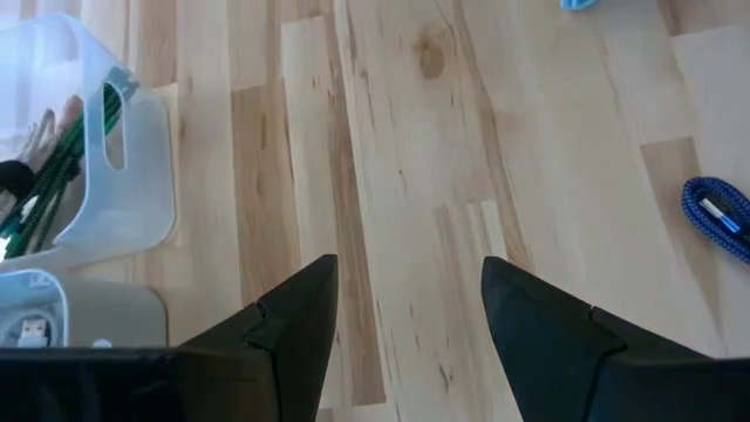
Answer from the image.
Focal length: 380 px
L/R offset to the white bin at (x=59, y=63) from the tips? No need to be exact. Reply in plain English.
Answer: Roughly 283 millimeters left.
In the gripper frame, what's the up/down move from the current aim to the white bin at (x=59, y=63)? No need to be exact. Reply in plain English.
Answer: 67 millimeters up.
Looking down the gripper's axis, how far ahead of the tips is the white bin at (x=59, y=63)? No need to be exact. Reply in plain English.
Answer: Around 248 millimeters to go.
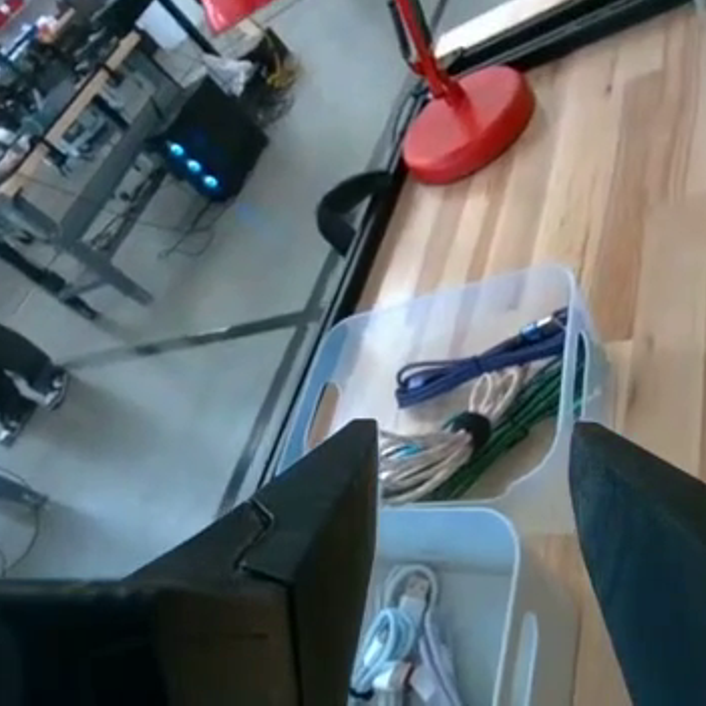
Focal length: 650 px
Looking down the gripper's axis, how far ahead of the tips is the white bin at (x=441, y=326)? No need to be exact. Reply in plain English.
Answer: Around 416 millimeters to go.
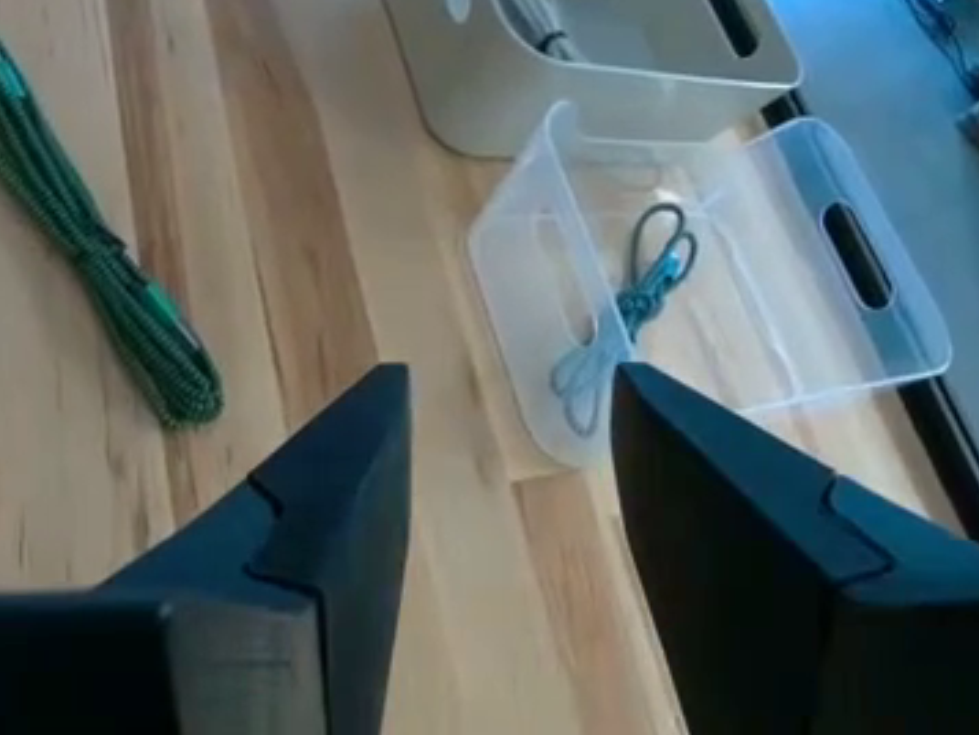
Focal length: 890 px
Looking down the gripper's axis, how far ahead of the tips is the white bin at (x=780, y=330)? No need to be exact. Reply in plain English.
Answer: Around 338 millimeters to go.
